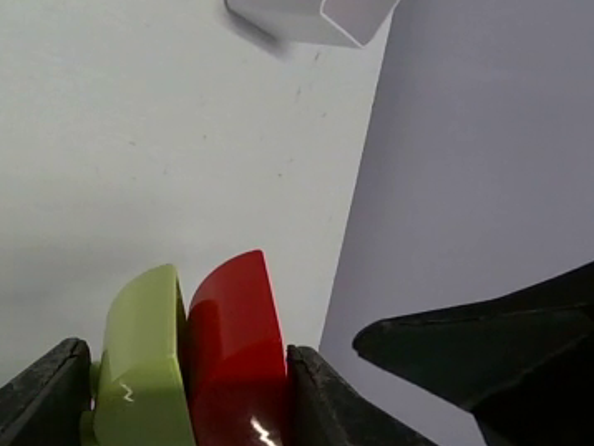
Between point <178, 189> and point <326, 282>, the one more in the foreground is point <178, 189>.
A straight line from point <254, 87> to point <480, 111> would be 34 centimeters long.
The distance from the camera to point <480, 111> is 75 centimeters.
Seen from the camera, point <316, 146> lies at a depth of 63 centimeters.
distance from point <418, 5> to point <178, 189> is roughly 46 centimeters
